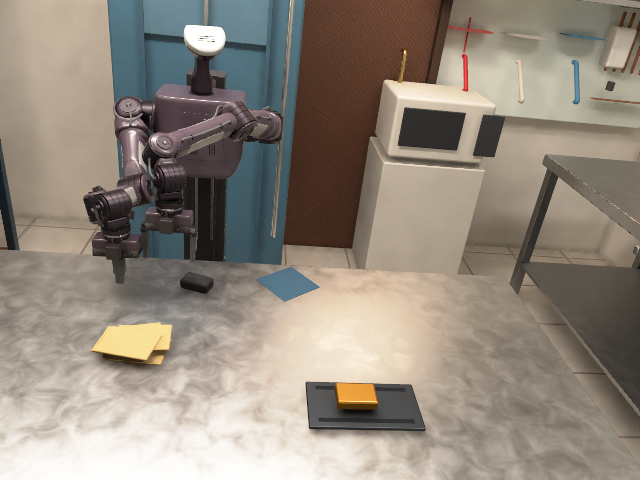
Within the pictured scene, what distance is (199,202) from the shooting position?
2067 mm

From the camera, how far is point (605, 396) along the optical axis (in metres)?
2.524

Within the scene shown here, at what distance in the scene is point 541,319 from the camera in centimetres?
304.4

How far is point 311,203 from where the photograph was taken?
131.99 inches

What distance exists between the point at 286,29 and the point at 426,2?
99.7 centimetres

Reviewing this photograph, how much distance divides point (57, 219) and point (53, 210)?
6.5cm

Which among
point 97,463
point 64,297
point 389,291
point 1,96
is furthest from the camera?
point 1,96

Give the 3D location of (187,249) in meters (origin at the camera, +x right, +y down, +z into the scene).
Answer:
(-0.538, 0.039, 2.162)

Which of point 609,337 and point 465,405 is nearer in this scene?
point 465,405

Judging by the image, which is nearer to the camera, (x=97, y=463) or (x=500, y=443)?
(x=97, y=463)

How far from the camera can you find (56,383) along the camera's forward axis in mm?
1093

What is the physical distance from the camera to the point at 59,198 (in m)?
3.374

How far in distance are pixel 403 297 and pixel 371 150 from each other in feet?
5.580

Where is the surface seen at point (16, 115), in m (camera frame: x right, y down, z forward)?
(-1.772, -0.727, 3.111)

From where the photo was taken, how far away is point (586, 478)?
1.030 m

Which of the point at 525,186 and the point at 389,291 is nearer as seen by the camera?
the point at 389,291

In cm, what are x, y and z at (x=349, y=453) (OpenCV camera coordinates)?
(5.6, 40.9, 102.0)

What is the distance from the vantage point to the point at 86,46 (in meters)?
2.964

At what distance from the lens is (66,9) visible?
2.869 m

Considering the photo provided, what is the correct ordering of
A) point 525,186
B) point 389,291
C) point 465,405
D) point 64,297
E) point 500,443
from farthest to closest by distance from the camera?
point 525,186 > point 389,291 > point 64,297 > point 465,405 > point 500,443

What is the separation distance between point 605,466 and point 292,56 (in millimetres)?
1894

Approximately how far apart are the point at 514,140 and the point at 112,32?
8.038ft

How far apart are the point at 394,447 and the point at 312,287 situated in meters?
0.564
